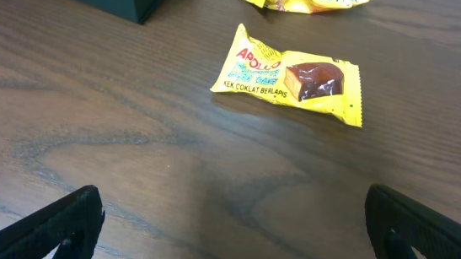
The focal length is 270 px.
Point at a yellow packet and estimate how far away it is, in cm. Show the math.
Location: (305, 81)
Edges: (227, 57), (360, 90)
Apparent size = sqrt((360 - 227)**2 + (90 - 57)**2) = 137 px
Physical size ~ 10.2 cm
Distance from the camera = focal length * physical size / apparent size = 270 * 10.2 / 137 = 20.1 cm
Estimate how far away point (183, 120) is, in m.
0.195
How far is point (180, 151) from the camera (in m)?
0.184
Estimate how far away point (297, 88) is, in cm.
19.5
